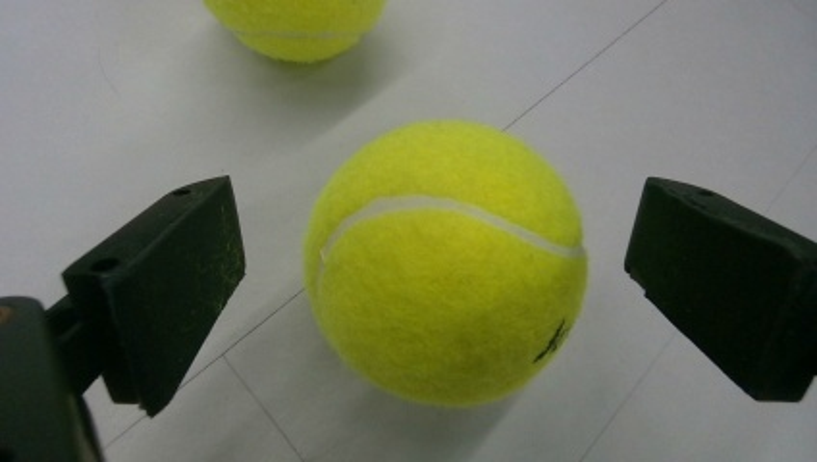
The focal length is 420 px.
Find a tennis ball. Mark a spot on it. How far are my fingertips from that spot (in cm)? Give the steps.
Where the fingertips would meet: at (426, 212), depth ≈ 10.8 cm
Tennis ball: at (446, 260), depth ≈ 7.1 cm
Ahead = object depth − fingertip depth = 7.1 − 10.8 = -3.7 cm
Right of the fingertips ≈ 0.2 cm
Down from the fingertips ≈ 1.0 cm
Total distance = √(ahead² + right² + down²) = √((-3.7)² + 0.2² + 1.0²) = 3.8 cm
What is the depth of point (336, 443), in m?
0.11
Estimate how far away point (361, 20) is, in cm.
13.7
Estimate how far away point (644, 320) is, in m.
0.14
